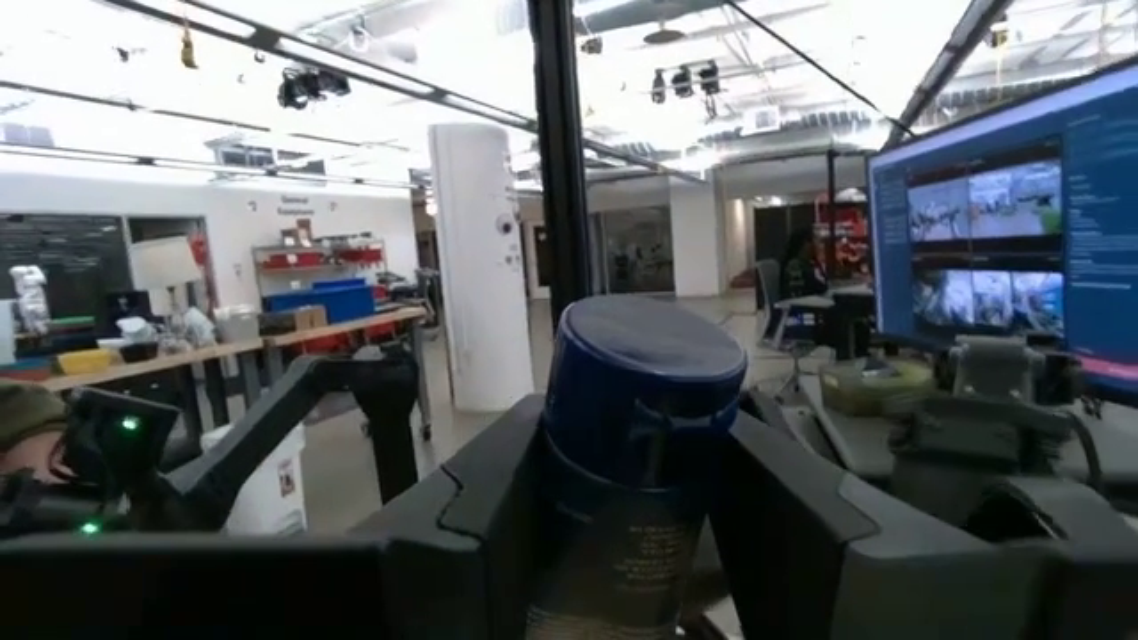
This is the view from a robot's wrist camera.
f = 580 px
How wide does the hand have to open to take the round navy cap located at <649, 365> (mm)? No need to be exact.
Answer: 29 millimeters.
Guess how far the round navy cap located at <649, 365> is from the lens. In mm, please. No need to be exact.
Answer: 83 millimeters.
